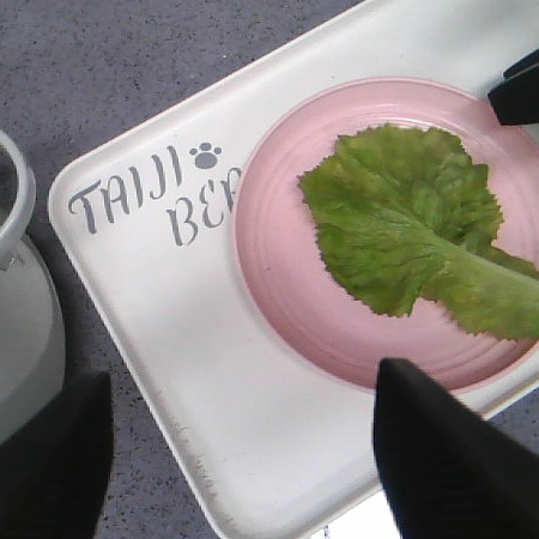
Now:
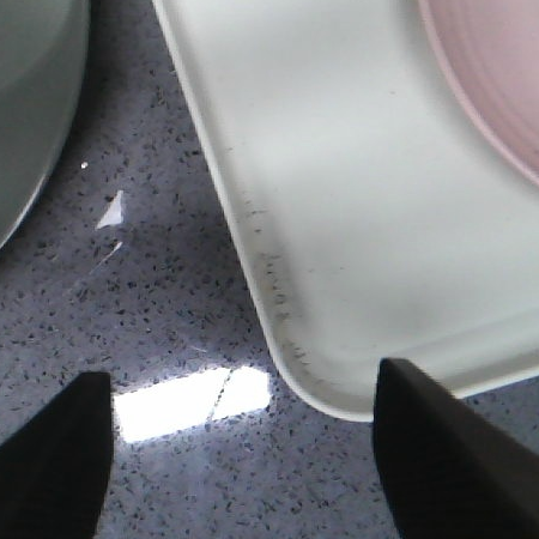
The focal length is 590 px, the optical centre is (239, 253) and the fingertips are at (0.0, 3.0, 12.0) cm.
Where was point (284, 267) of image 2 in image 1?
[208, 461]
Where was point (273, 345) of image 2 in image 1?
[210, 516]
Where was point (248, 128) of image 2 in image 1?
[169, 376]
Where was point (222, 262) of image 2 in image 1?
[168, 467]
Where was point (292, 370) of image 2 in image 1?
[225, 531]
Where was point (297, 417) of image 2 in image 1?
out of view
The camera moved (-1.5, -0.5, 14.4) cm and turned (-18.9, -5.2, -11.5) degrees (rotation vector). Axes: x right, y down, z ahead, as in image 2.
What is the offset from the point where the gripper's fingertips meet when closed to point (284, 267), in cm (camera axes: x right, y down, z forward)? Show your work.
In image 1: (208, 461)
Lens distortion: small
Corrected for the turn = (208, 461) rotated by (18.9, 5.2, 11.5) degrees = (242, 255)
Shift in x = 242 - 284 = -42 px
Pixels from centre = 242 - 239 = 3 px
Depth = (focal length * move right - pixels from centre * move ahead) / shift = (590 * (-1.5) - 3 * 14.4) / (-42) = (-885 - 43.2) / (-42) = -928.2 / (-42) = 22.1 cm
Right of the camera = (x - centre x) * depth / focal length = (284 - 239) * 22.1 / 590 = 1.7 cm
Down from the camera = (y - centre y) * depth / focal length = (267 - 253) * 22.1 / 590 = 0.5 cm
From the fingertips = (right, down, depth) - fingertips = (1.7, 0.5, 22.1) - (0.0, 3.0, 12.0) = (1.7, -2.5, 10.1) cm
Would the fingertips close on that exact spot? no
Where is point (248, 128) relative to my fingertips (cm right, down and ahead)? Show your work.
In image 1: (169, 376)
Lens distortion: small
Corrected for the turn = (169, 376) rotated by (18.9, 5.2, 11.5) degrees = (220, 169)
Shift in y = 169 - 128 = 41 px
Pixels from centre = 169 - 253 = -84 px
Depth = (focal length * move down - pixels from centre * move ahead) / shift = (590 * (-0.5) - (-84) * 14.4) / 41 = (-295 - (-1209.6)) / 41 = 914.6 / 41 = 22.3 cm
Right of the camera = (x - centre x) * depth / focal length = (248 - 239) * 22.3 / 590 = 0.3 cm
Down from the camera = (y - centre y) * depth / focal length = (128 - 253) * 22.3 / 590 = -4.7 cm
From the fingertips = (right, down, depth) - fingertips = (0.3, -4.7, 22.3) - (0.0, 3.0, 12.0) = (0.3, -7.7, 10.3) cm
Would the fingertips close on that exact spot? no
